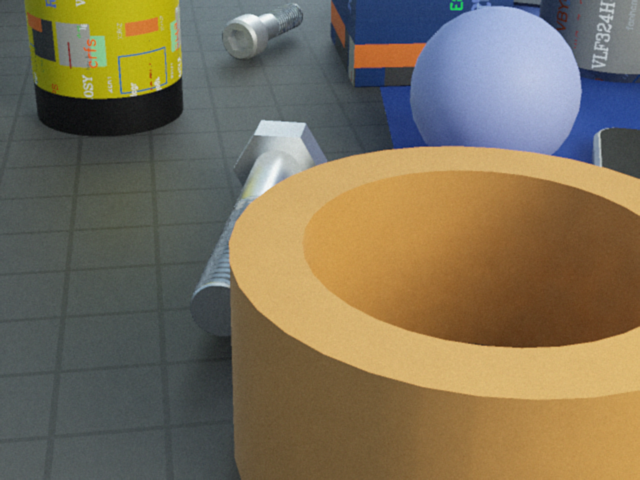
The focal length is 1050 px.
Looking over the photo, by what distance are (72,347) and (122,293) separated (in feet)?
0.09

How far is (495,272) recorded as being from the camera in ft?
0.85

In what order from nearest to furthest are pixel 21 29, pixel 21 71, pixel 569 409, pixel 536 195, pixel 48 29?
pixel 569 409 → pixel 536 195 → pixel 48 29 → pixel 21 71 → pixel 21 29

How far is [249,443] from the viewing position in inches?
8.23

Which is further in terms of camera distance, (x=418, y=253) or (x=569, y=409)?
(x=418, y=253)

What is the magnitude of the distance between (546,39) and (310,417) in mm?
190

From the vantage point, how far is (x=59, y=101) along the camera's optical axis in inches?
15.24

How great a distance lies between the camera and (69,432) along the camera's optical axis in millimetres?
234

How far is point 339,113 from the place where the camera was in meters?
0.42

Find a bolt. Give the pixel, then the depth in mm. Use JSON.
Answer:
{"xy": [257, 31], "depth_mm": 466}

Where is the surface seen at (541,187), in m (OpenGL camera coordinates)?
(0.052, 0.012, -0.244)

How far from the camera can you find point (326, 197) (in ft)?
0.76

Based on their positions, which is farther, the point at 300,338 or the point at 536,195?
the point at 536,195

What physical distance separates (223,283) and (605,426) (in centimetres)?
11.0

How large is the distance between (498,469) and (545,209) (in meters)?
0.09

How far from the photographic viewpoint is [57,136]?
1.277ft

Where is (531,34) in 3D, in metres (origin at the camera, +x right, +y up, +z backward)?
(0.067, 0.065, -0.331)

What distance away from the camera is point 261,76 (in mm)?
454
